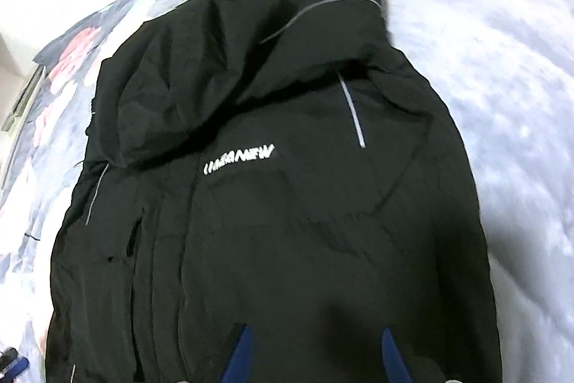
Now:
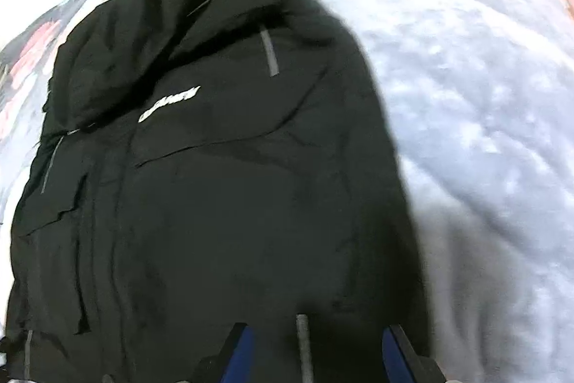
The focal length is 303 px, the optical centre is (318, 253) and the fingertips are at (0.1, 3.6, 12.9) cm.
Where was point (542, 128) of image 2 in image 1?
out of view
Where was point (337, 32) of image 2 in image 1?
[425, 100]
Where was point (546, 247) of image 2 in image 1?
out of view
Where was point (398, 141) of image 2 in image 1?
[486, 239]
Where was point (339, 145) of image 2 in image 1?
[430, 240]
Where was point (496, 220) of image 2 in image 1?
[564, 324]
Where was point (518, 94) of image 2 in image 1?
out of view
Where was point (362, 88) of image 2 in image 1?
[454, 174]
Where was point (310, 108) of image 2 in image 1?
[401, 195]
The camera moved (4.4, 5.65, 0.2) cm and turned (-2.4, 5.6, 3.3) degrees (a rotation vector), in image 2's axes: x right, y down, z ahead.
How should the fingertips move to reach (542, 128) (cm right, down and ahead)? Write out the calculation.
Same point in image 1: out of view, so can't triangulate
Estimated depth ~ 17.6 cm
Right of the camera ~ 17.9 cm
Down from the camera ~ -10.0 cm
Offset = (right, down, depth) - fingertips = (17.9, -10.0, 17.6) - (0.1, 3.6, 12.9) = (17.8, -13.6, 4.7) cm
Between the fingers? no
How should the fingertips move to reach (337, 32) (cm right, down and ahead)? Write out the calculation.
Same point in image 1: (425, 100)
Lens distortion: too large to triangulate
Estimated depth ~ 21.9 cm
Right of the camera ~ 1.7 cm
Down from the camera ~ -19.9 cm
Offset = (right, down, depth) - fingertips = (1.7, -19.9, 21.9) - (0.1, 3.6, 12.9) = (1.6, -23.5, 9.0) cm
Between the fingers? no
